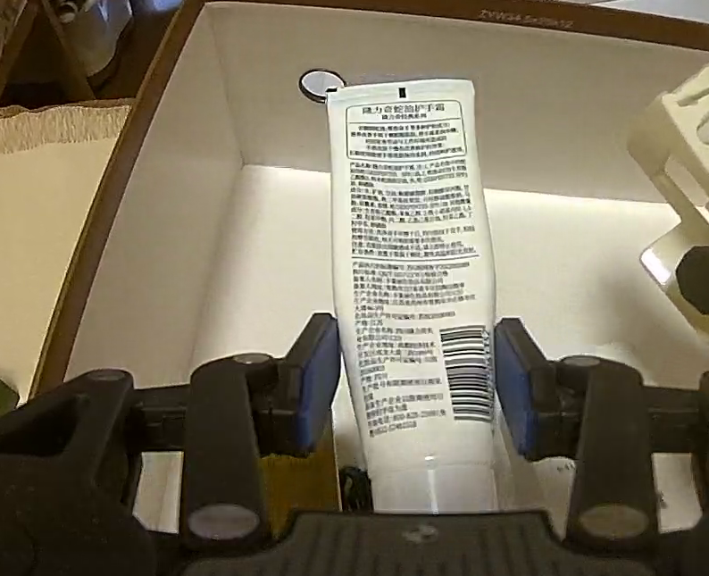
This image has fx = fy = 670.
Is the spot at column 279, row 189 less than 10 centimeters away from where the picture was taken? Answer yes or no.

no

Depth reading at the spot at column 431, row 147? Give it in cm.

I'd say 17.6 centimeters.

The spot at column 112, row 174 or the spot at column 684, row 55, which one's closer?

the spot at column 112, row 174

